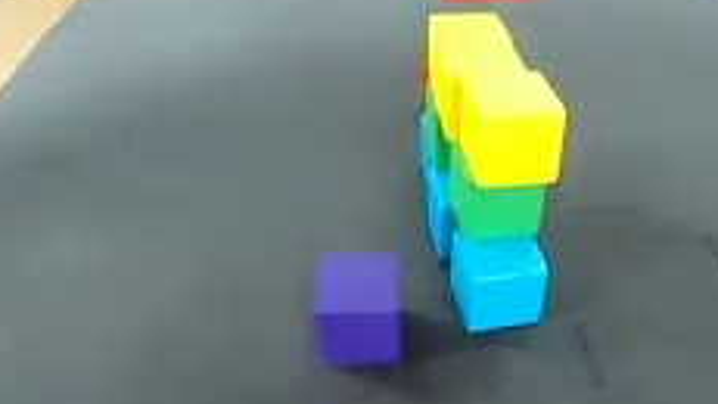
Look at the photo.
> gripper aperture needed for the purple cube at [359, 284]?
~0.030 metres
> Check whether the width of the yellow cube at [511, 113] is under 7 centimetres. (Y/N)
Y
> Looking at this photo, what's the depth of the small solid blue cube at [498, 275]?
~0.241 metres
